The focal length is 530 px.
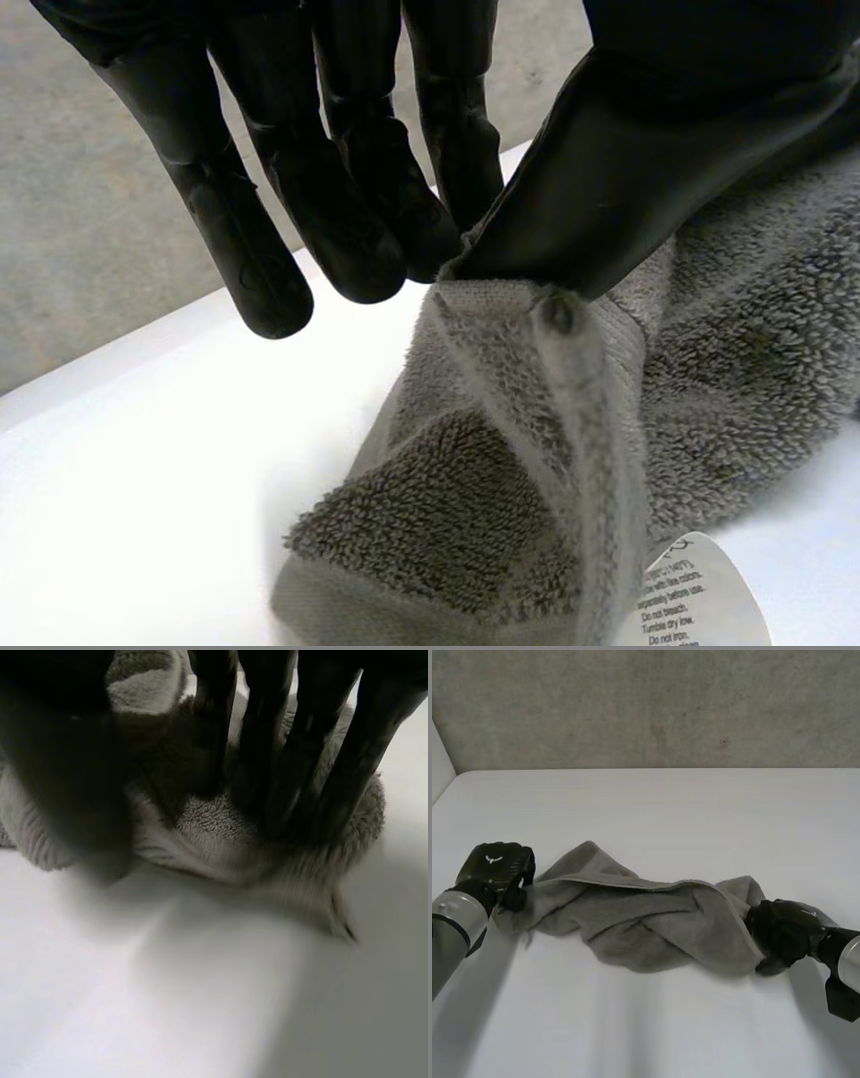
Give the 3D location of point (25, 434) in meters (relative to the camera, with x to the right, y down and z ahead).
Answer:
(-0.337, 0.088, 0.433)

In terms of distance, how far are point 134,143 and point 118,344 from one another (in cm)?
21.6

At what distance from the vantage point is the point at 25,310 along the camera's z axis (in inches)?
22.00

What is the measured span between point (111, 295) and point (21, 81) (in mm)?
220

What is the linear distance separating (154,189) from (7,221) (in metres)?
0.142

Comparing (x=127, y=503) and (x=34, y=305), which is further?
(x=34, y=305)

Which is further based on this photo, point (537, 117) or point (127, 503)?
point (537, 117)

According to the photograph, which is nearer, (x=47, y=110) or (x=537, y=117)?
(x=47, y=110)

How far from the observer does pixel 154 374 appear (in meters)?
0.449

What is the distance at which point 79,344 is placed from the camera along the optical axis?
58.8cm

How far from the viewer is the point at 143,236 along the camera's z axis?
1.910ft

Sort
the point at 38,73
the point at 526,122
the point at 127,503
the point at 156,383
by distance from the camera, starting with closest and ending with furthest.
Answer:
1. the point at 127,503
2. the point at 156,383
3. the point at 38,73
4. the point at 526,122

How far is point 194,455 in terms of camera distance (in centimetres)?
32.1

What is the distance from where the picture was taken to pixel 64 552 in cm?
28.2

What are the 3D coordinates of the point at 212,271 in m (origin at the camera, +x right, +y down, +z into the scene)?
(-0.257, -0.066, 0.620)

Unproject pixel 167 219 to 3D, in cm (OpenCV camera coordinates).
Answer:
(-29.5, -12.0, 58.7)

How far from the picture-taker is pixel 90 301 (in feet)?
1.902

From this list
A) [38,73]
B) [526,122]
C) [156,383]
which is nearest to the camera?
[156,383]

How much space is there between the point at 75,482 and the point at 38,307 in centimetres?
31.8

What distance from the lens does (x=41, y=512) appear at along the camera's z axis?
32.4 centimetres

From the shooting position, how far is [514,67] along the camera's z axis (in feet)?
2.277

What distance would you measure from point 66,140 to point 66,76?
6.1cm

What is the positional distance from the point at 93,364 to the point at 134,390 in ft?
0.470
